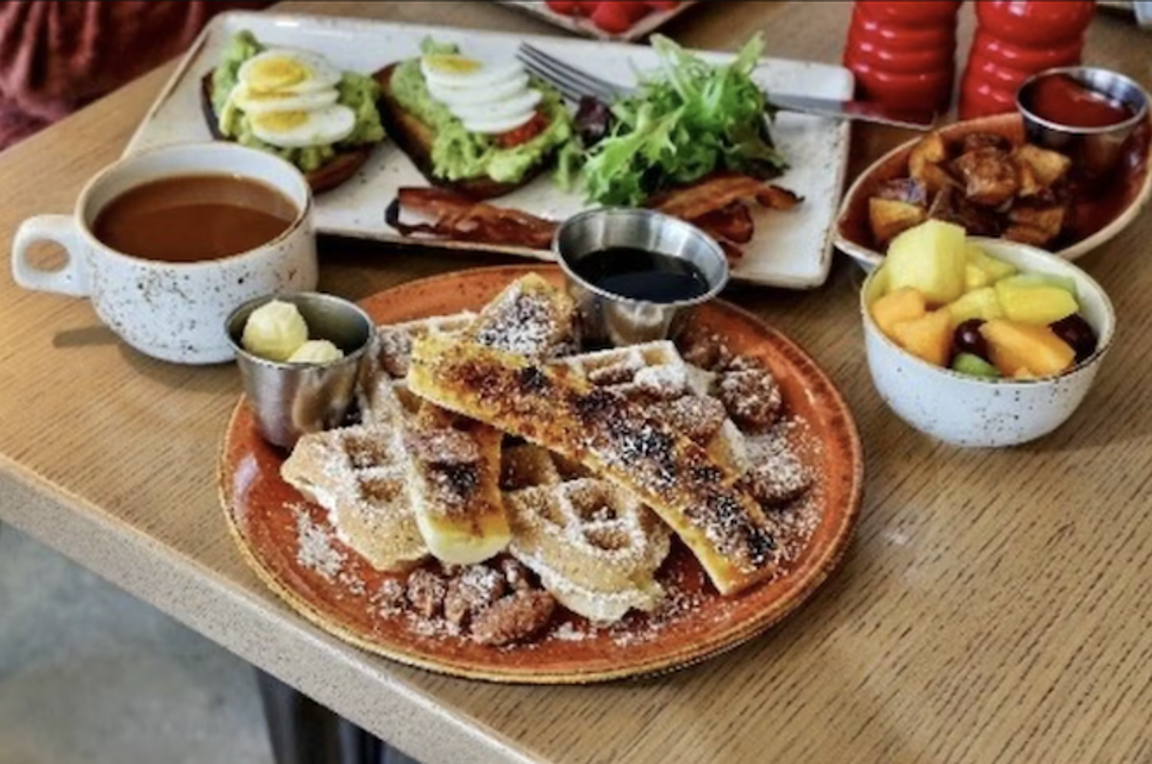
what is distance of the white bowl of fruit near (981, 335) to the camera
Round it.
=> 1.01 meters
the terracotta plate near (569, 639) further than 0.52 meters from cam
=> yes
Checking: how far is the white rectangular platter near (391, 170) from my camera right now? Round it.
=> 1.21 meters
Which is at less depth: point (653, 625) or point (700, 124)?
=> point (653, 625)
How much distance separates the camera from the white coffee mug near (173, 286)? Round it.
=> 1.03 meters
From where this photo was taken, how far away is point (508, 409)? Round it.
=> 0.96 meters
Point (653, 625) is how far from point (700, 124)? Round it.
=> 0.35 meters
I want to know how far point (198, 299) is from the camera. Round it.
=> 1.03 meters
